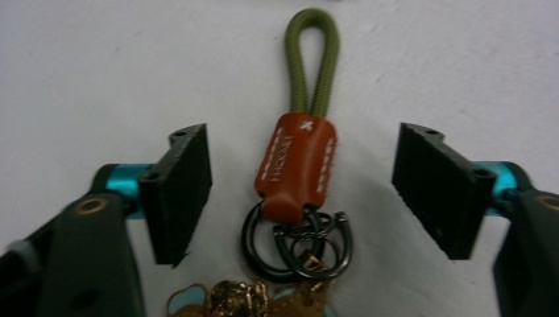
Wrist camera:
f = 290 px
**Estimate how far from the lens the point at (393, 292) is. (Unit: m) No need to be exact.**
0.09 m

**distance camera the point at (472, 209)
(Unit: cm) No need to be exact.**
6 cm

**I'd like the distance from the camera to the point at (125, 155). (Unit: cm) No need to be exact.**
11 cm

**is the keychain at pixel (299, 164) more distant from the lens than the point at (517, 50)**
no

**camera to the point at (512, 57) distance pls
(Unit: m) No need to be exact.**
0.13 m

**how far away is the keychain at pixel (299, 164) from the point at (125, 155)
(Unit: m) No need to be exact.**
0.07 m

